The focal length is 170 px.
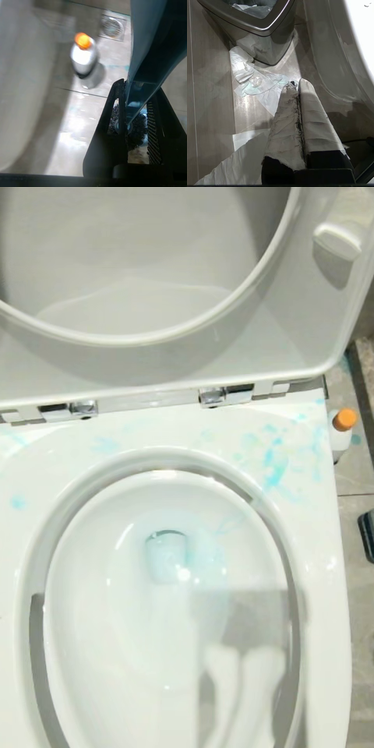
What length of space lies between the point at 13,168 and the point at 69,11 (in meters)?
0.610

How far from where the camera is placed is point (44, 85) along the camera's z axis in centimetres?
63.1

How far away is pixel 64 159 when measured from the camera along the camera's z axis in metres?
0.578

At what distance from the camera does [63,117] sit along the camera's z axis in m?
0.616

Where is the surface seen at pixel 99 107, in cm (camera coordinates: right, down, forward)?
(2.4, 5.2, 61.0)

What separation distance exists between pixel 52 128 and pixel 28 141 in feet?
0.286

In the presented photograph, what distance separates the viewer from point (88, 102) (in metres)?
0.620

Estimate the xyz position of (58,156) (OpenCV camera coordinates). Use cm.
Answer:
(-11.4, 21.0, 58.2)

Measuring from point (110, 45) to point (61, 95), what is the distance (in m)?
0.267

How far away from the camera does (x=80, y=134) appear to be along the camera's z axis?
0.596 metres

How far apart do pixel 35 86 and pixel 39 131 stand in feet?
0.518

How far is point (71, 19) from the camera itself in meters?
0.690

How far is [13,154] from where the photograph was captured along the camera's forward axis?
559 mm

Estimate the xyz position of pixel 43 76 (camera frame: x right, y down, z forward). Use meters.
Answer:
(-0.170, -0.061, 0.618)

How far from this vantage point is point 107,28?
67.4 centimetres

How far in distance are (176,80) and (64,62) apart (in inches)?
16.80

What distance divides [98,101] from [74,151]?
0.189m

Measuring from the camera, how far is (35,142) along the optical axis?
601 millimetres
